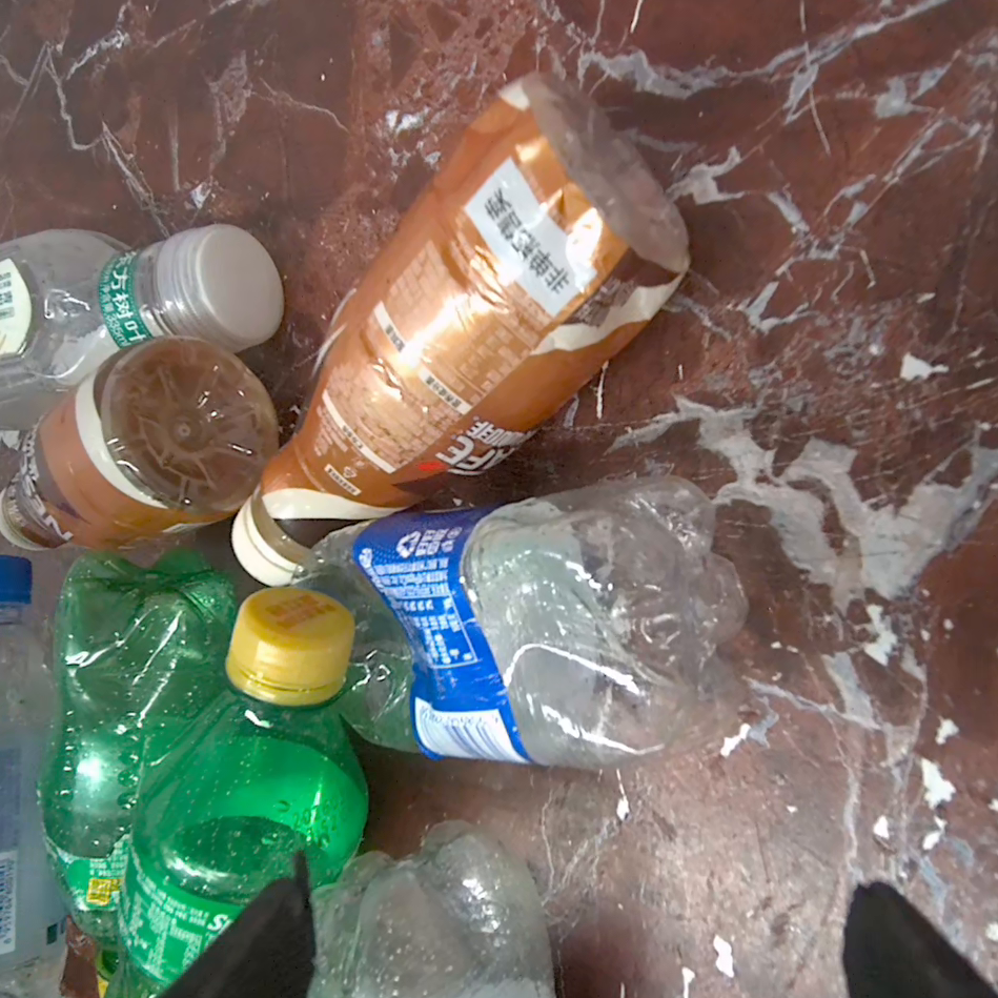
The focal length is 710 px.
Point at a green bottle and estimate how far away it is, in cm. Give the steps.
Position in the image: (143, 623)
Edge pixels: (97, 940), (151, 569)
Apparent span = sqrt((151 - 97)^2 + (940 - 569)^2) = 375 px
Physical span ≈ 11.6 cm
Depth = focal length * physical span / apparent span = 710 * 11.6 / 375 = 22.0 cm
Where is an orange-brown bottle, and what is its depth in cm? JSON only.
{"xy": [143, 461], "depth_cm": 21.4}
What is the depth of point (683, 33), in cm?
19.3
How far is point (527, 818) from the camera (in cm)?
21.0
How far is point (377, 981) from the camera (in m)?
0.159
